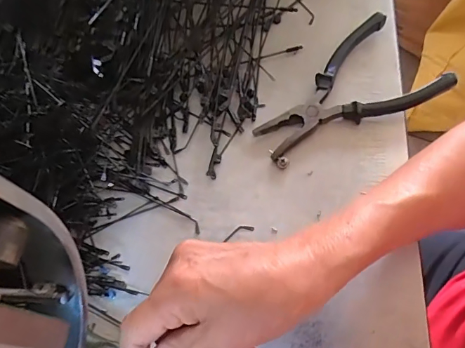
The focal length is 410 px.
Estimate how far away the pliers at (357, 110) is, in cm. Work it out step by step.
Edge pixels: (253, 136), (386, 21)
Physical span across the line of sight ~ 15.9 cm
Span in the image = sqrt((386 - 253)**2 + (136 - 21)**2) = 176 px
Depth = focal length * physical span / span in the image = 410 * 15.9 / 176 = 37.0 cm
